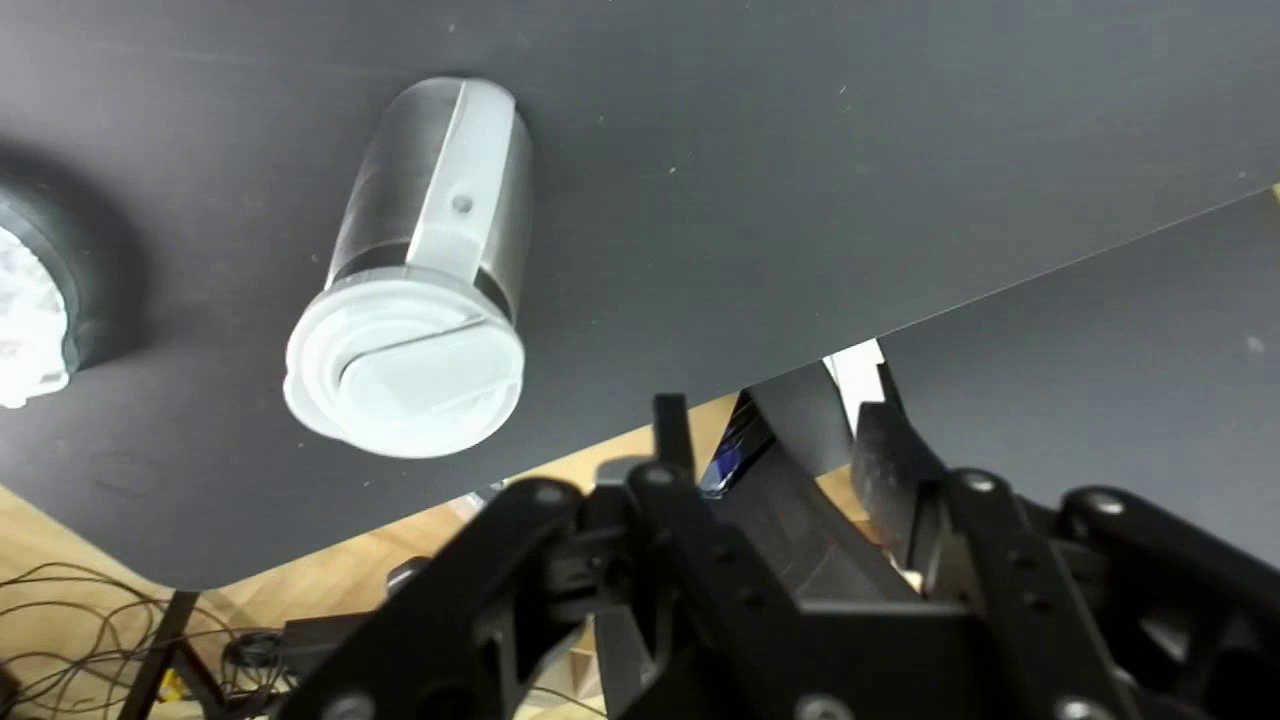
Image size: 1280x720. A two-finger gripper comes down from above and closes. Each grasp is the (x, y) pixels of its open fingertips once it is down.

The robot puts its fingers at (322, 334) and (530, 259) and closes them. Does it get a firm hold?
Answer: No

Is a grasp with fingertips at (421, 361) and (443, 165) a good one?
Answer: No

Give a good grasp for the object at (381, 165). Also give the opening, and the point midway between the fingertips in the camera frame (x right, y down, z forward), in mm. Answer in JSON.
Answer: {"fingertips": [[302, 271], [536, 321]], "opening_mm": 90, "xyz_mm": [-87, -26, 290]}

